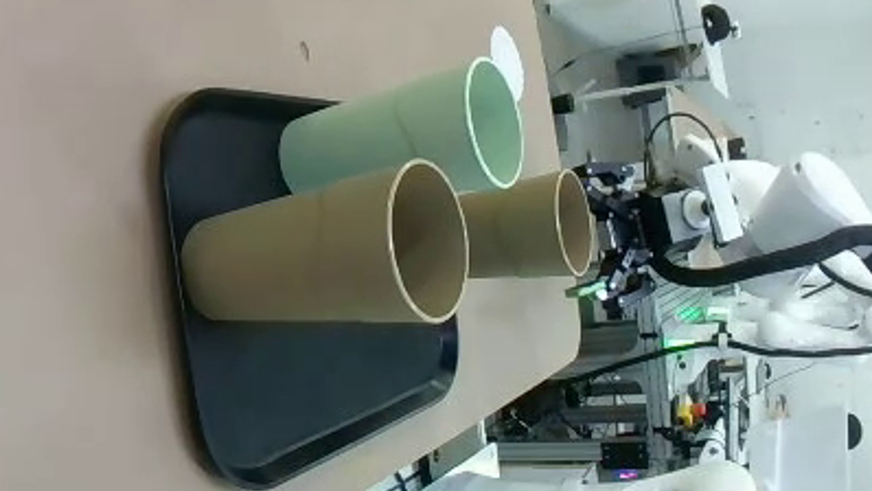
Prompt: Please state how far the green cup seen at x=454, y=119 has to travel left/right, up/down and forward/back, in directions relative to the camera, to get to the tan cup seen at x=366, y=246.
Response: 53 mm to the left, 81 mm down and 90 mm back.

Prompt: Keeping the green cup seen at x=454, y=119 where it is, which way must the tray seen at x=283, y=397 be moved to reach it, right or left?
Response: Right.

Prompt: Based on the image, is the tan cup seen at x=366, y=246 more than 120 mm across? (yes/no)
Response: No.

